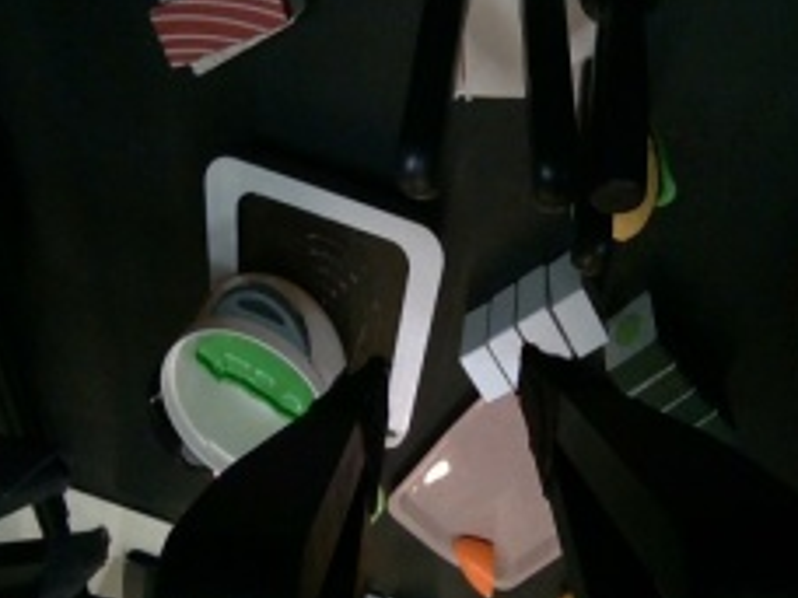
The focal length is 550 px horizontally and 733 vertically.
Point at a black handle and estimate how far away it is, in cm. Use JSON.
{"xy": [547, 36], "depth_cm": 15.7}
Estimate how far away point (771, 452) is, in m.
0.42
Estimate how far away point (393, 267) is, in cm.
35.3
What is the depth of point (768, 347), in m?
0.37
